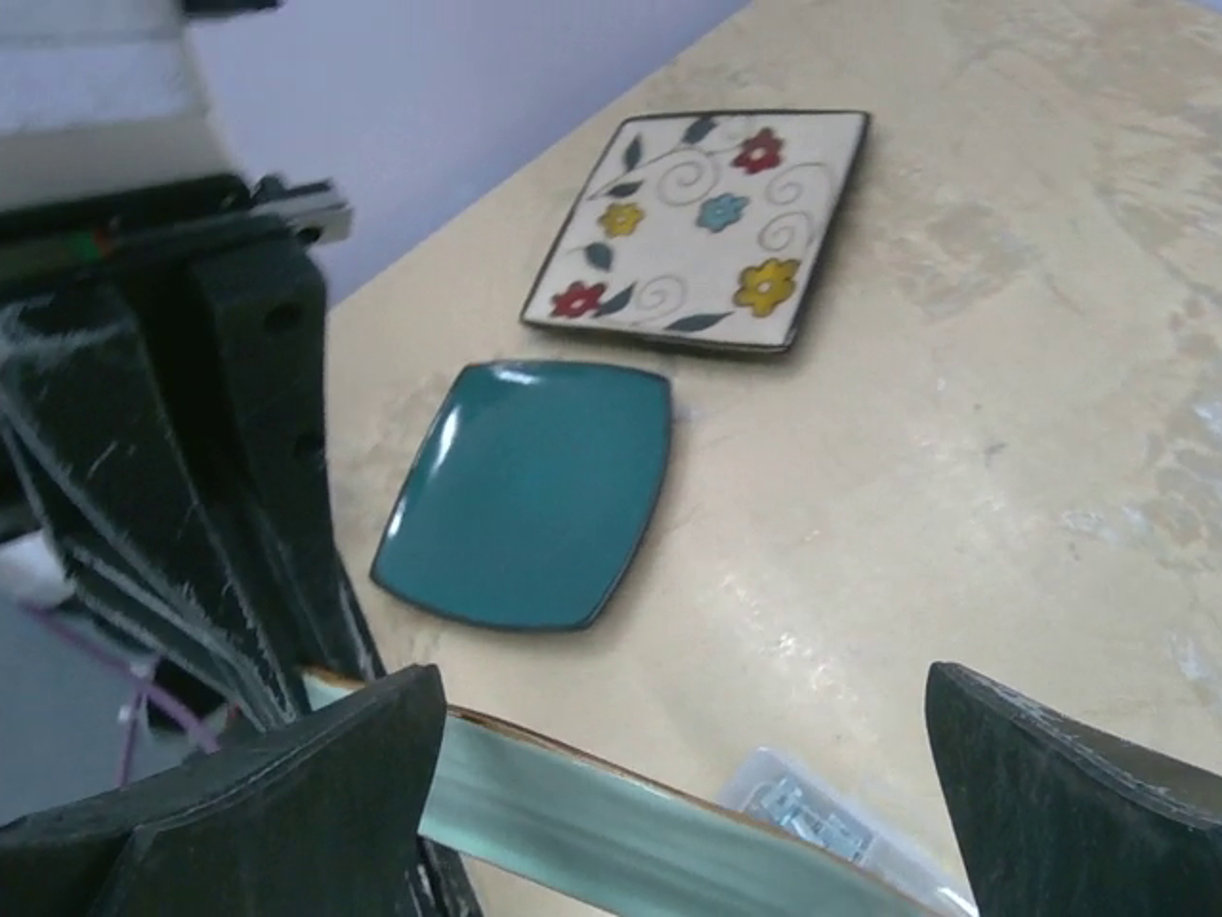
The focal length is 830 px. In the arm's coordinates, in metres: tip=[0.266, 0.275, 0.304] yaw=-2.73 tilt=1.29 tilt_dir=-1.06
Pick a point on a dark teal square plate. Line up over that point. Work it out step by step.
Dark teal square plate: at (524, 511)
Where the gripper would land: (885, 849)
Offset right in the image ≈ -0.197 m
Offset up in the image ≈ 0.204 m
Image right, in the arm's axes = (cos(yaw), sin(yaw)) = (cos(-2.73), sin(-2.73)) = (-0.916, -0.400)
Image up, in the arm's axes = (-sin(yaw), cos(yaw)) = (0.400, -0.916)
Move = offset right × image right + offset up × image up = -0.197 × (-0.916, -0.400) + 0.204 × (0.400, -0.916) = (0.262, -0.108) m
Target = tip + move = (0.266, 0.275) + (0.262, -0.108) = (0.528, 0.167) m
Distance to move = √(0.262² + (-0.108)²) = 0.283 m
Lined up before the move (within 0.02 m)? 0.283 ≥ 0.02, so no
